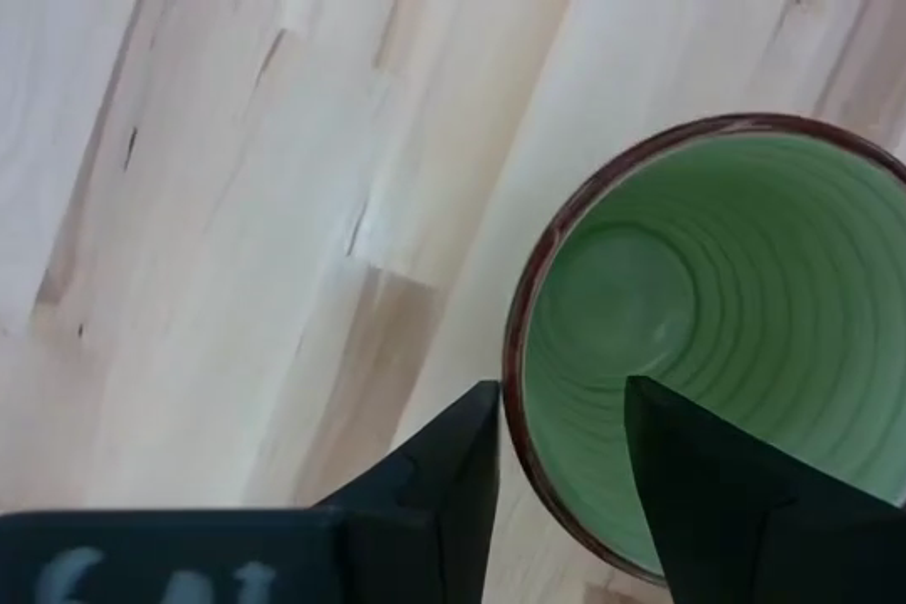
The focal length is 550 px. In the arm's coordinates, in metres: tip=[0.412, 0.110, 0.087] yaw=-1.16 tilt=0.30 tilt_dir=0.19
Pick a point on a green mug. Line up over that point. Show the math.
Green mug: pixel (749, 270)
Where the gripper would land: (527, 352)
Offset right in the image ≈ 0.060 m
Offset up in the image ≈ 0.026 m
Image right, in the arm's axes = (cos(yaw), sin(yaw)) = (cos(-1.16), sin(-1.16)) = (0.399, -0.917)
Image up, in the arm's axes = (-sin(yaw), cos(yaw)) = (0.917, 0.399)
Move = offset right × image right + offset up × image up = 0.060 × (0.399, -0.917) + 0.026 × (0.917, 0.399) = (0.048, -0.045) m
Target = tip + move = (0.412, 0.110) + (0.048, -0.045) = (0.460, 0.065) m
Length of the move = √(0.048² + (-0.045)²) = 0.066 m
Lined up before moving (within 0.02 m)? 0.066 ≥ 0.02, so no
